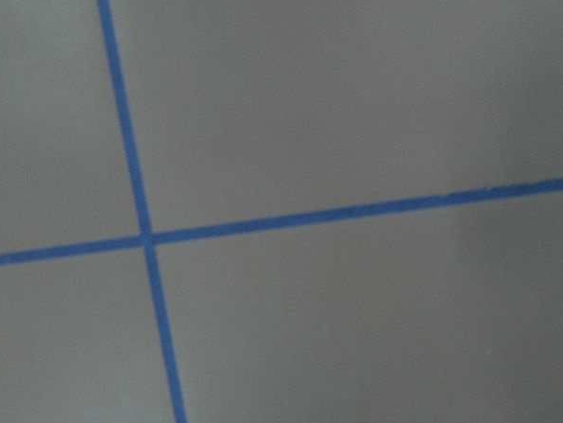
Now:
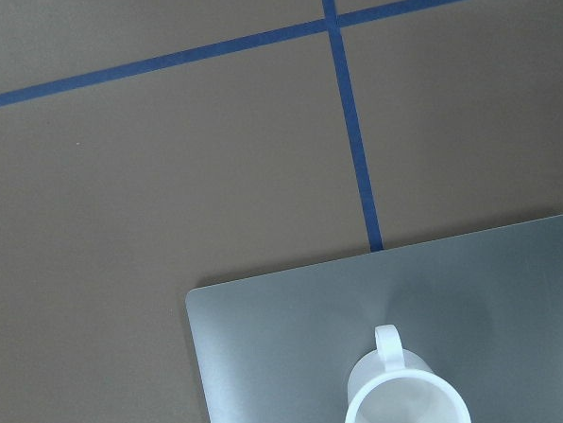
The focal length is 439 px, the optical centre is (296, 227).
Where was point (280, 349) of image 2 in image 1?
out of view
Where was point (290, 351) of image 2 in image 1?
out of view
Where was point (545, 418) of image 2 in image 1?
out of view
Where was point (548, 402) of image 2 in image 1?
out of view
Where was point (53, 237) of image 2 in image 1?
out of view
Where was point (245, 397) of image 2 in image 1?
out of view
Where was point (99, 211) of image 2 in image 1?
out of view
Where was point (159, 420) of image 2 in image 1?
out of view
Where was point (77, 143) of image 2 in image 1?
out of view
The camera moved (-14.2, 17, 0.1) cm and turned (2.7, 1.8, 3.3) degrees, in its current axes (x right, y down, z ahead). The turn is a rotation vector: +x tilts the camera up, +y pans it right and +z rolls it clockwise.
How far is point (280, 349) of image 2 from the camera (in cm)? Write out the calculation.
Match in image 1: out of view, so can't triangulate
Depth by eye ≈ 34.2 cm
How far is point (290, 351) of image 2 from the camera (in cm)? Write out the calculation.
Match in image 1: out of view, so can't triangulate
Depth by eye ≈ 34.1 cm
